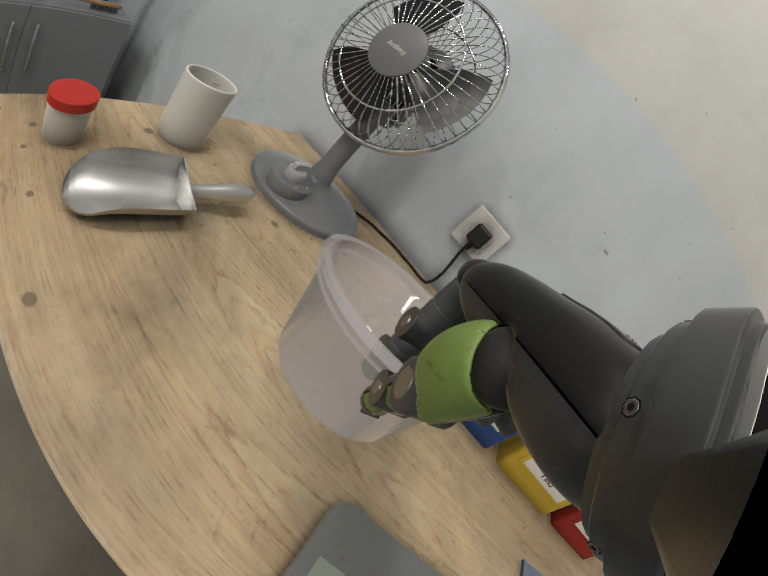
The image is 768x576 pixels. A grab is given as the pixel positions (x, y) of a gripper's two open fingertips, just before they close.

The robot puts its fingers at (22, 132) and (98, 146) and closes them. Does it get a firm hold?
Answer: No

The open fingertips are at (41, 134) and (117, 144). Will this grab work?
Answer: No

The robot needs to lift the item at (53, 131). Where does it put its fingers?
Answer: [[34, 110], [100, 122]]

